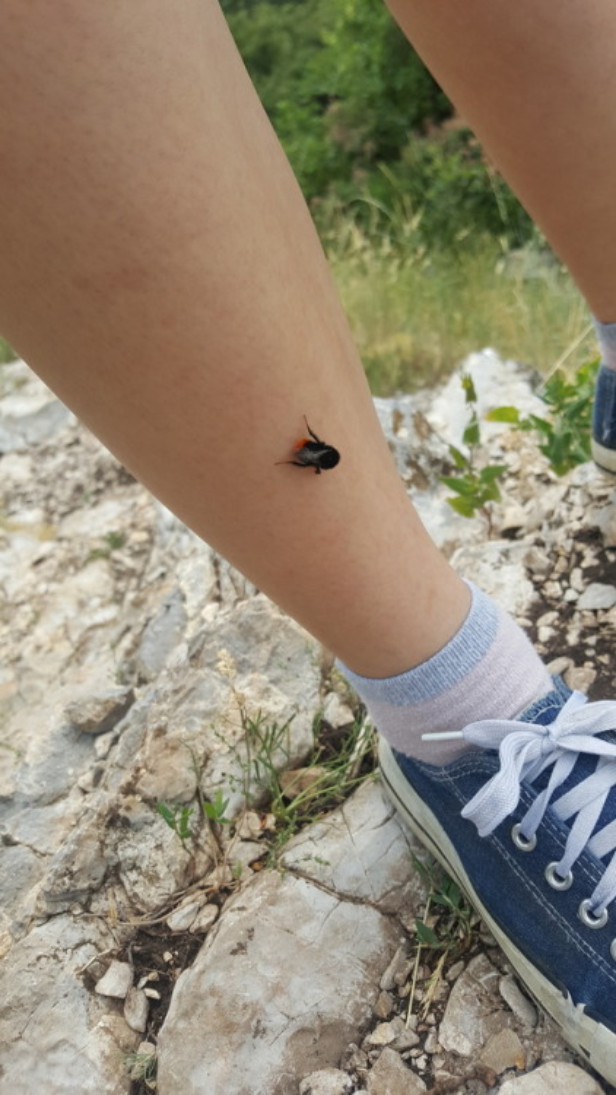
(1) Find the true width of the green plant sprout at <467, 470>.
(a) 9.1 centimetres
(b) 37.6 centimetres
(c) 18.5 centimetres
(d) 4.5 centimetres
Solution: (d)
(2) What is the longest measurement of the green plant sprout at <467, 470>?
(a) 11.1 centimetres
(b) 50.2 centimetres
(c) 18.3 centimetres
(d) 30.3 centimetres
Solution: (a)
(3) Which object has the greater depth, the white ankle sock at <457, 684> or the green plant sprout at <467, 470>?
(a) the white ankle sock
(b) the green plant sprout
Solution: (b)
